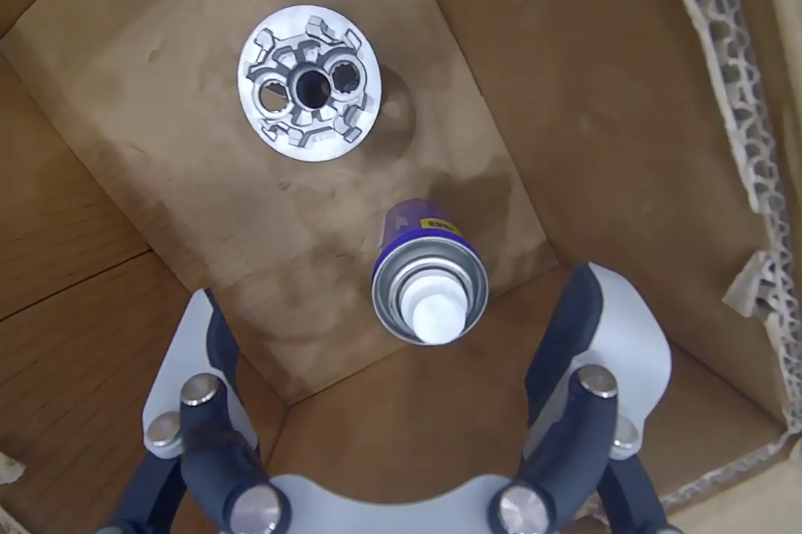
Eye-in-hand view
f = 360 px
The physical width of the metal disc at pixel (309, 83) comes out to 5.8 cm.
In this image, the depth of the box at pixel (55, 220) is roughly 17.1 cm.
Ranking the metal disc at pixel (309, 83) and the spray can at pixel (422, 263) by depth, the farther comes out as the metal disc.
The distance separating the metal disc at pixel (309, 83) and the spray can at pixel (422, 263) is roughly 8.9 cm.
